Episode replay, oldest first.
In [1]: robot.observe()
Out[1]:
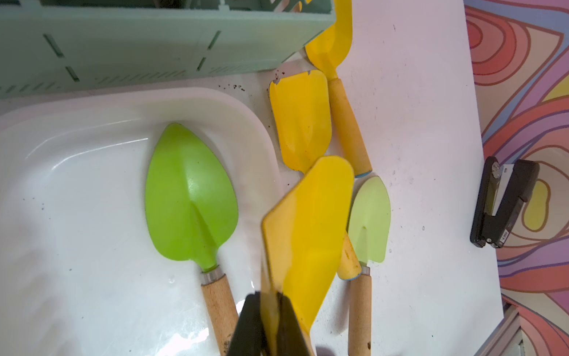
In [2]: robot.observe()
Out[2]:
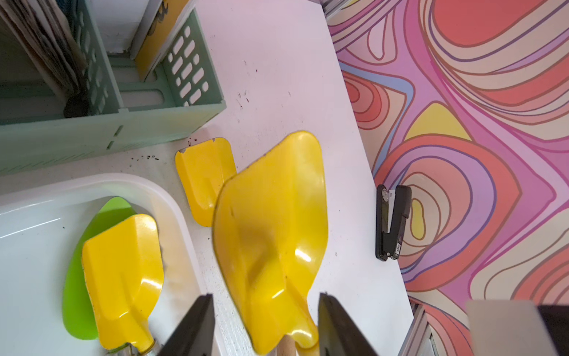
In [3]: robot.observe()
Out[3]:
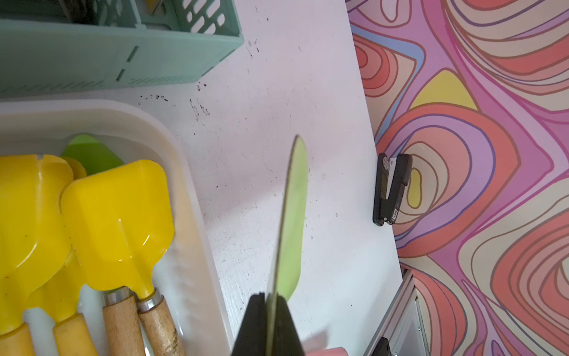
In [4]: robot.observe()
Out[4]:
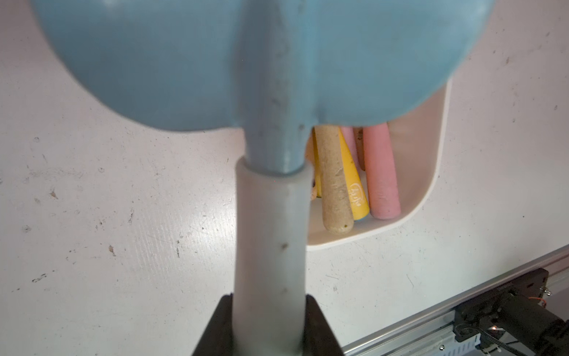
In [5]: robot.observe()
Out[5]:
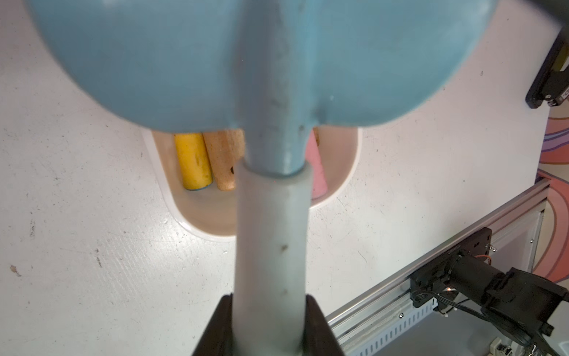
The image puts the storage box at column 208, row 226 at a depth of 179 millimeters.
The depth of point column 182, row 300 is 252 millimeters.
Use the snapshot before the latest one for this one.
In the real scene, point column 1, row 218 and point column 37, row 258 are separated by 40 millimeters, point to point.
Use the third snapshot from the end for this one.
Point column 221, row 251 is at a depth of 268 millimeters.
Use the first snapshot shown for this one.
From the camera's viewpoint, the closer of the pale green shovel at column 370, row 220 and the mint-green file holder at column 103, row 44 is the mint-green file holder.
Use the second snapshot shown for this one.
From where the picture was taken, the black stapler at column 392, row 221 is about 540 millimeters away.
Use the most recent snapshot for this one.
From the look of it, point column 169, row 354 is 263 millimeters from the camera.
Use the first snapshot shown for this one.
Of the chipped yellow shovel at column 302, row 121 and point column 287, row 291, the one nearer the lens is point column 287, row 291.
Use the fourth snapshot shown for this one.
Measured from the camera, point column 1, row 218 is 172 millimeters away.
